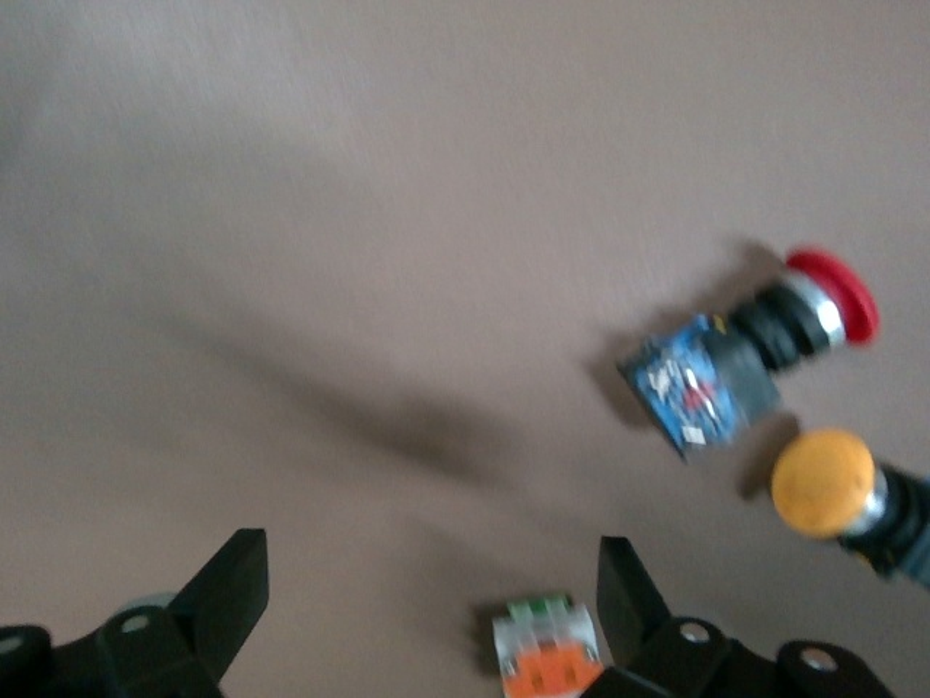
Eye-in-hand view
[request] Do you know how far the fingertips are from the orange cap at x=823, y=486?
A. 0.14 m
B. 0.34 m
C. 0.53 m
D. 0.22 m
[reply] A.
[request] Find the gripper displacement, left-right and up-down in the camera view, that aligns it with the white-and-orange green button at x=548, y=655.
A. left: 0.04 m and down: 0.05 m
B. left: 0.04 m and up: 0.05 m
C. right: 0.04 m and up: 0.05 m
D. right: 0.04 m and down: 0.05 m
[reply] D.
[request] Robot self-check: advance 0.06 m in gripper direction; still short of the white-and-orange green button at x=548, y=655?
A. No
B. Yes
[reply] A.
